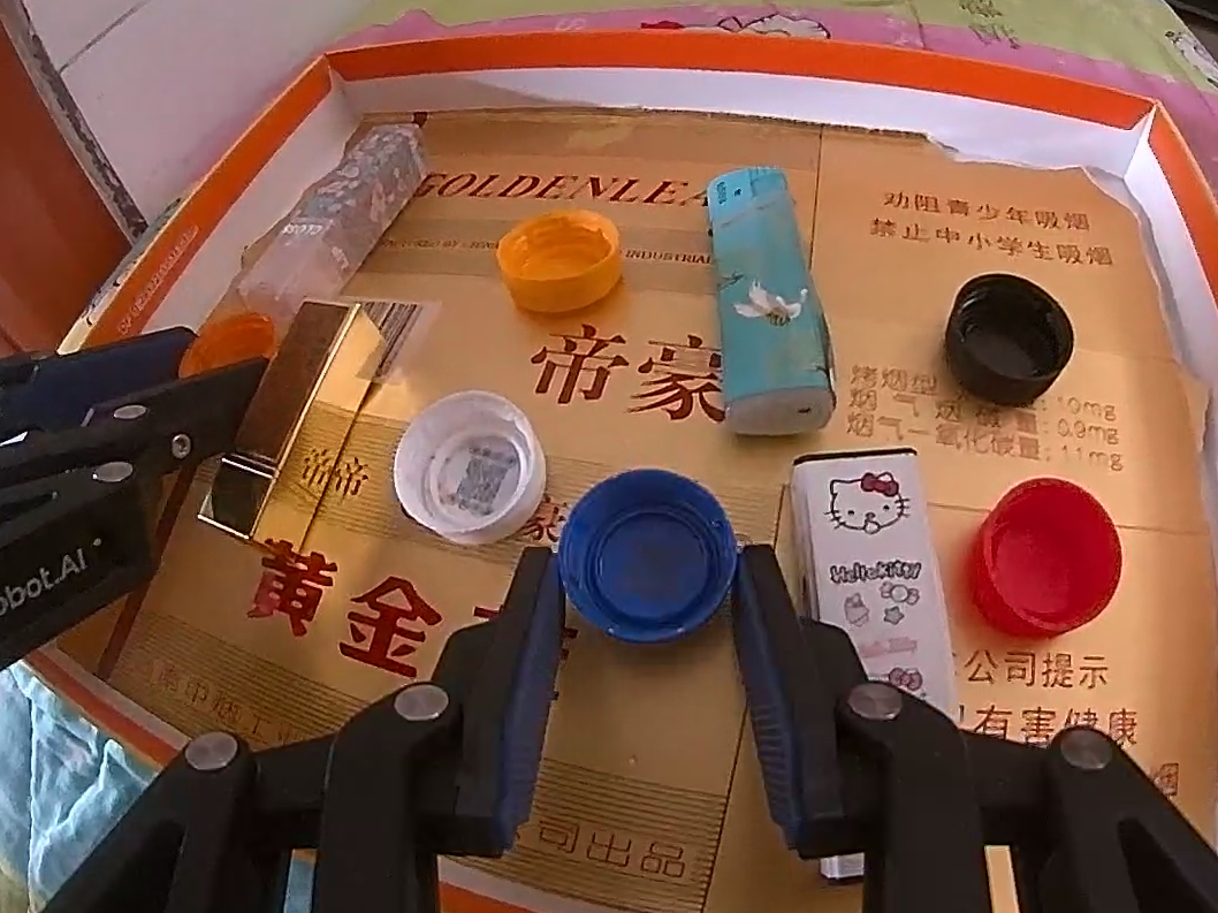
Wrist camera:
Sweeping your eyes across the image from right to left, which do you reach first, the teal lighter or the red cap at column 1045, row 554?
the red cap

Turning the photo upside down by flipping it top to bottom, on which side would the black cap at column 1006, row 331 appear, left or right?
right

Which way would a fan aimed from the red cap at column 1045, row 554 at the blue cap at column 648, row 544 push the air, right or left as seen by the camera?
left

Scrolling through this picture from its upper end, which of the red cap at column 1045, row 554 or the black cap at column 1006, row 331 do you come across first?
the black cap

